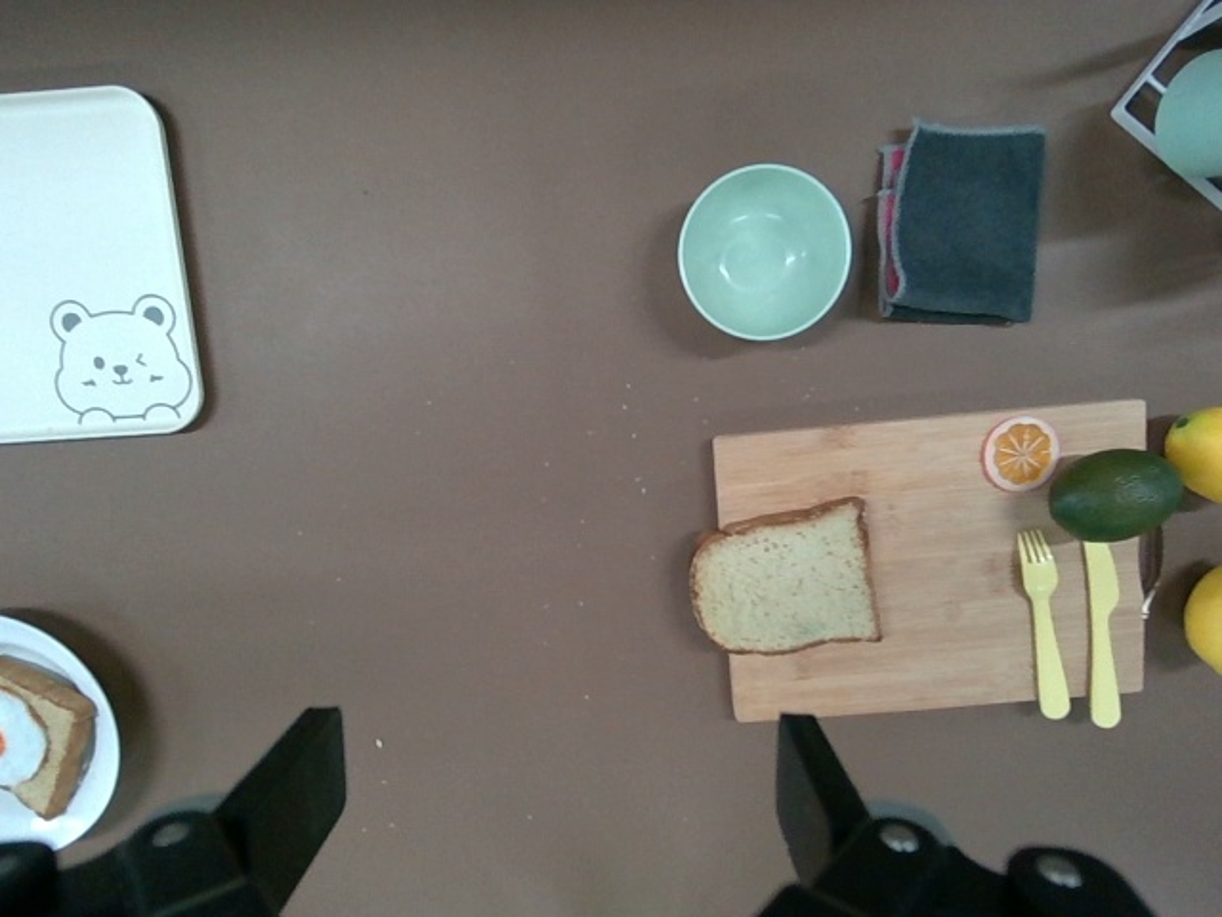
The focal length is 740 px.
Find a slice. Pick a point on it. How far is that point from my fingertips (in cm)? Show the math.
Where the fingertips would meet: at (567, 730), depth ≈ 16.4 cm
Slice: at (778, 581), depth ≈ 57.5 cm
Forward = object depth - fingertip depth = 57.5 - 16.4 = 41.1 cm
Right of the fingertips ≈ 13.7 cm
Down from the fingertips ≈ 3.4 cm
Total distance = sqrt(forward^2 + right^2 + down^2) = sqrt(41.1^2 + 13.7^2 + 3.4^2) = 43.5 cm
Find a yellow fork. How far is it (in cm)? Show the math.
Location: (1037, 562)
Edge pixels: (1033, 529), (1058, 719)
Apparent size = sqrt((1058 - 1033)^2 + (719 - 529)^2) = 192 px
Actual size ≈ 15.9 cm
Distance from the camera = focal length * actual size / apparent size = 740 * 15.9 / 192 = 61.3 cm
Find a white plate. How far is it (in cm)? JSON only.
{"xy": [23, 640], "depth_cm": 62.3}
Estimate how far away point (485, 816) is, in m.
0.650
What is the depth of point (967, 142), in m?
0.534
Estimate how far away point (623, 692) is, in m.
0.628
